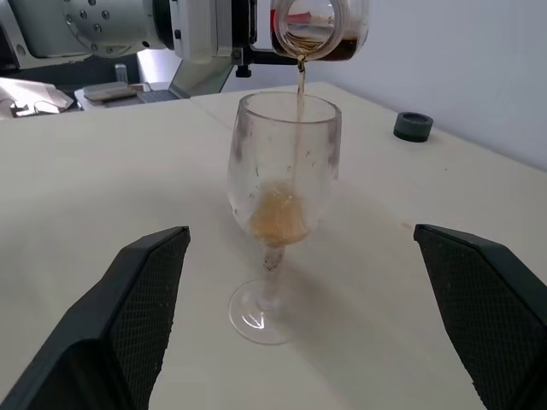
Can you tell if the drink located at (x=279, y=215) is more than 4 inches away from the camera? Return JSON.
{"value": true}

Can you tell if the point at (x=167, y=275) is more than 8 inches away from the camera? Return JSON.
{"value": false}

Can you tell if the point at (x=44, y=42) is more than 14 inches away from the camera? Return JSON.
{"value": false}

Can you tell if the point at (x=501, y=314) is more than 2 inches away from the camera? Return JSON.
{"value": true}

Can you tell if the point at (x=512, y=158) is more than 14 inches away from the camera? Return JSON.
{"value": true}

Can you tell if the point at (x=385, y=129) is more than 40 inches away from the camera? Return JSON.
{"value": false}

